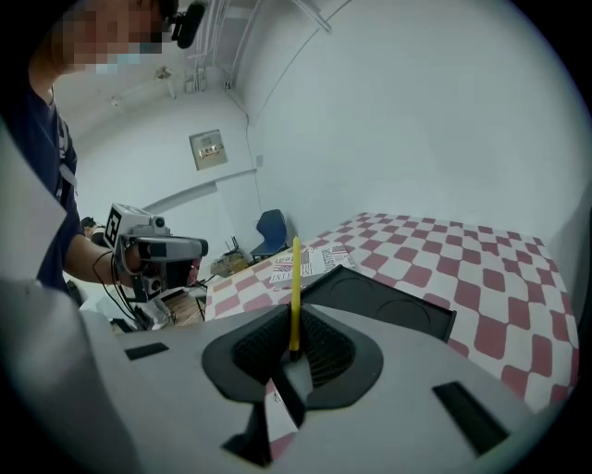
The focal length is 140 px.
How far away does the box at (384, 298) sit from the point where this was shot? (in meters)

0.207 meters

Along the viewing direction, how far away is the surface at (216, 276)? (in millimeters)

1326 millimeters

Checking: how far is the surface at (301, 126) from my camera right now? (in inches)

40.2 inches

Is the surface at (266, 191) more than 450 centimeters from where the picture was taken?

No

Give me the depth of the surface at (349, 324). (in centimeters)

6.6 centimeters

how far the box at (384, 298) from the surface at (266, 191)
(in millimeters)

2118 millimeters

